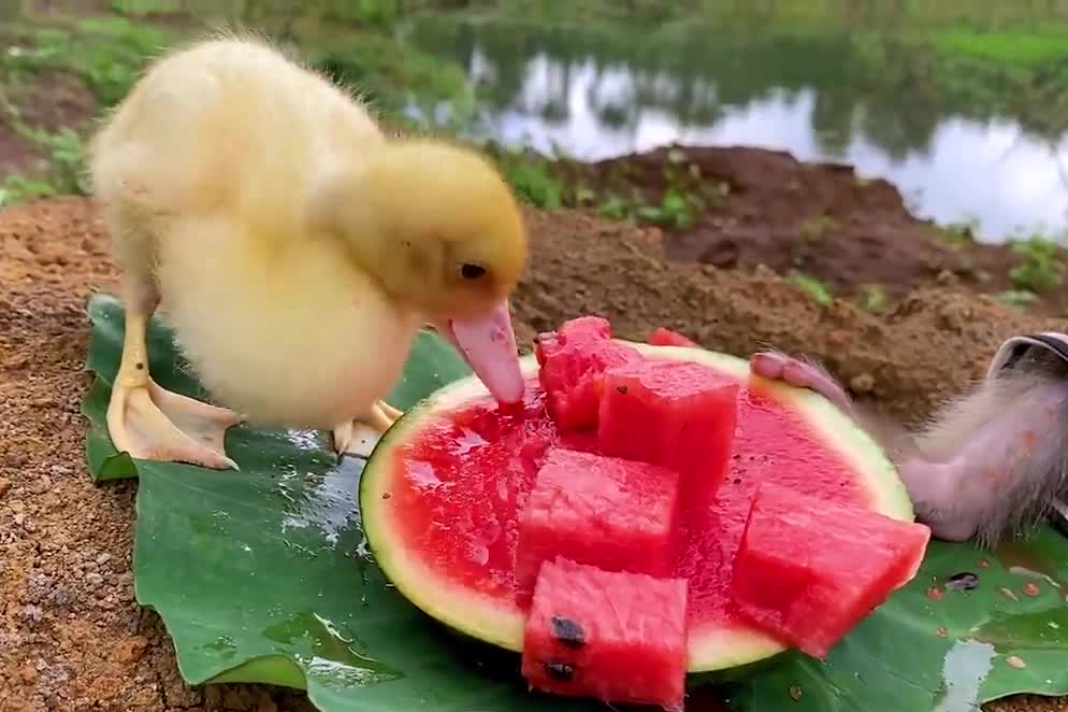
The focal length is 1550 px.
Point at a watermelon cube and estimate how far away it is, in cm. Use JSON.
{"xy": [820, 565], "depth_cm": 33.9}
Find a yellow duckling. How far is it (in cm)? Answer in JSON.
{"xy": [292, 251], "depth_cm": 38.9}
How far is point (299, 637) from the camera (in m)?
0.349
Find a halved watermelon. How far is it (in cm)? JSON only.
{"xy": [496, 470], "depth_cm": 39.9}
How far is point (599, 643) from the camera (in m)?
0.324
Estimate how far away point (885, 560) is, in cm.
34.1
